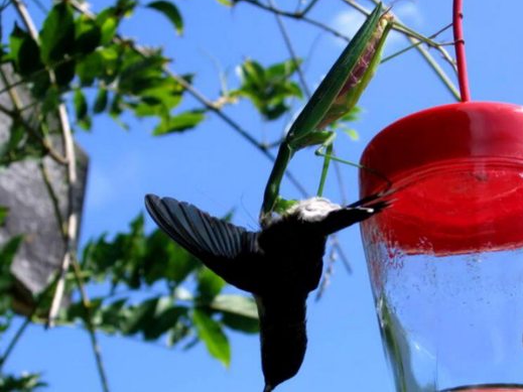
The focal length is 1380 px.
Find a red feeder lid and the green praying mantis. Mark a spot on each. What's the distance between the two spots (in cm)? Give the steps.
Red feeder lid: at (475, 178), depth ≈ 45.9 cm
Green praying mantis: at (330, 106), depth ≈ 42.9 cm
Offset across the image ≈ 5.3 cm
Depth offset = 45.9 - 42.9 = 3.0 cm
Distance = sqrt(offset across the image^2 + depth offset^2) = sqrt(5.3^2 + 3.0^2) = 6.1 cm
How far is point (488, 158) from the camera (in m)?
0.450
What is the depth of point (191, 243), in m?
0.409
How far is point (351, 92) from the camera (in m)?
0.447
